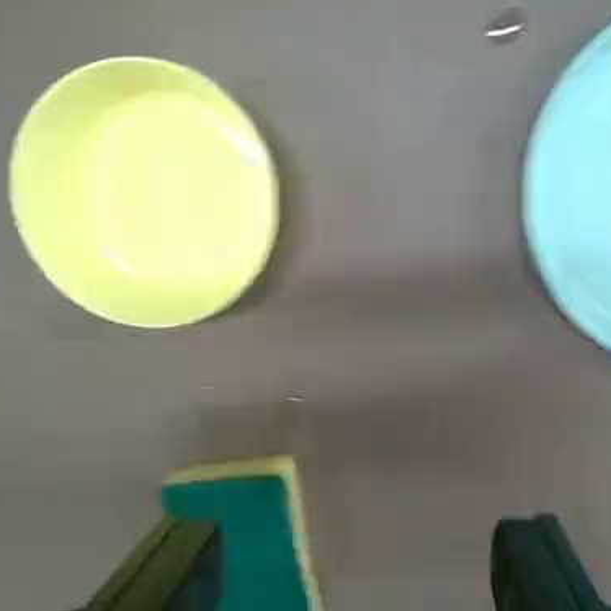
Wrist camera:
Measured side to side, is the small yellow dish larger than 70 mm?
Options: Yes | No
=> Yes
